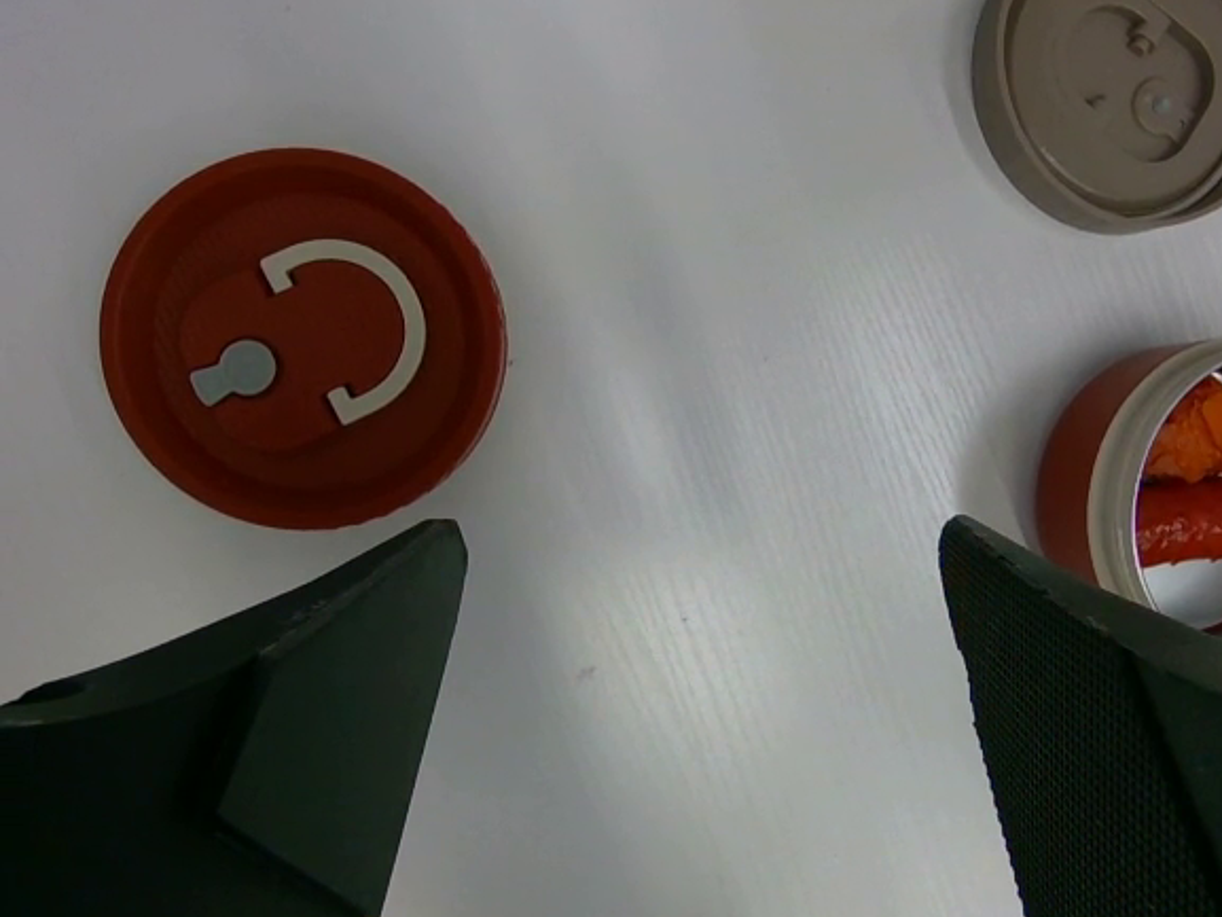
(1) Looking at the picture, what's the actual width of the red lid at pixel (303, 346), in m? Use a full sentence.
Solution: The width of the red lid at pixel (303, 346) is 0.114 m.
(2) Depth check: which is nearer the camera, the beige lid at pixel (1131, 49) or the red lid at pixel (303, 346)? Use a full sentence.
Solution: Measured from the camera, the closer of the beige lid at pixel (1131, 49) and the red lid at pixel (303, 346) is the red lid.
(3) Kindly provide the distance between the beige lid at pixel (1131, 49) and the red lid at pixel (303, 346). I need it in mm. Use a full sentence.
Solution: The Euclidean distance from the beige lid at pixel (1131, 49) to the red lid at pixel (303, 346) measures 305 mm.
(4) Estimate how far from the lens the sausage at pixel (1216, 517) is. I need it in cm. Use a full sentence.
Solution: The distance between the lens and the sausage at pixel (1216, 517) is 27.7 cm.
